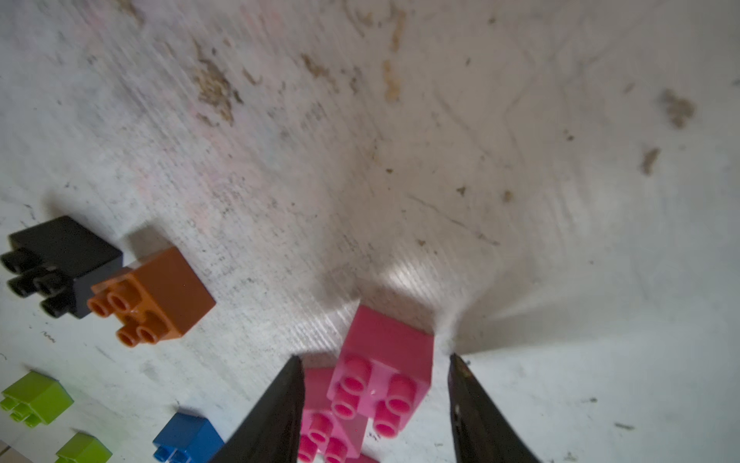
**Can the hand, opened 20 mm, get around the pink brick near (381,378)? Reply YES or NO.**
NO

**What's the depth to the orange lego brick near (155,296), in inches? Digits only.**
4.2

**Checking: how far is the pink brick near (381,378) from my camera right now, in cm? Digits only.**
8.7

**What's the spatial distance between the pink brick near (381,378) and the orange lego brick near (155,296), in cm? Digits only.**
9.6

